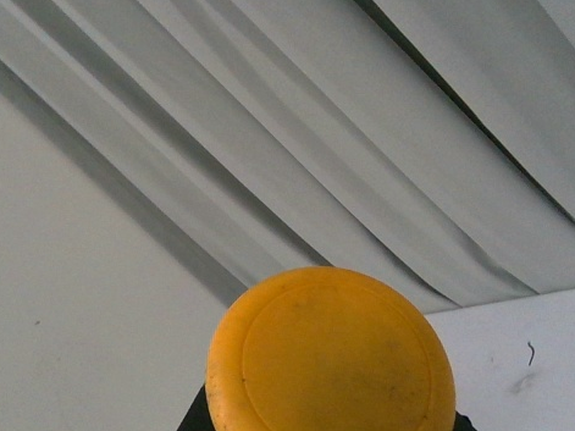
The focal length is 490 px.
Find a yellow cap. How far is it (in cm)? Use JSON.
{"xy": [330, 381], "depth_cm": 6.7}
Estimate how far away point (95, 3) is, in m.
0.574
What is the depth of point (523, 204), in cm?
46.5
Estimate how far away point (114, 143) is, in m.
0.818
